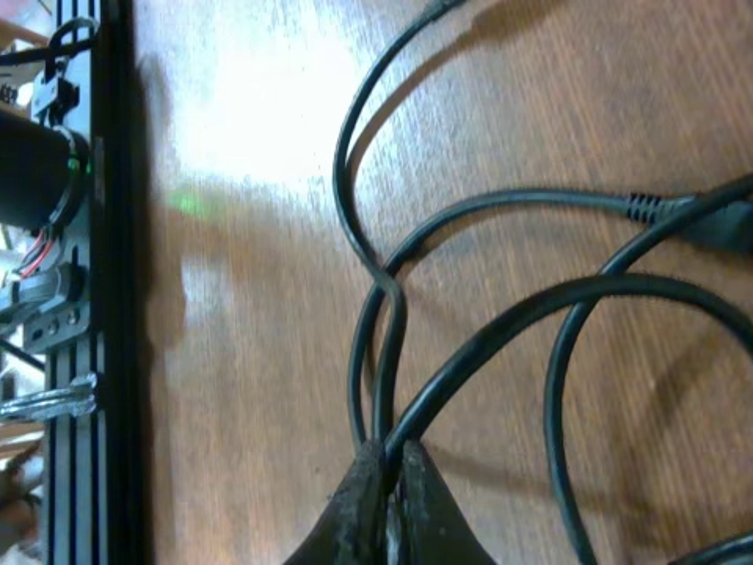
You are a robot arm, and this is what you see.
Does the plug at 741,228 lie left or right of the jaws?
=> Right
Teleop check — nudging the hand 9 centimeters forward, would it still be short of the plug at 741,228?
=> No
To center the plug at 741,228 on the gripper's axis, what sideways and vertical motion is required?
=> Right by 9.7 centimeters / up by 2.5 centimeters
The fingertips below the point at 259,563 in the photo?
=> No
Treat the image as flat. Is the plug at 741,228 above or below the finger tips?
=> Above
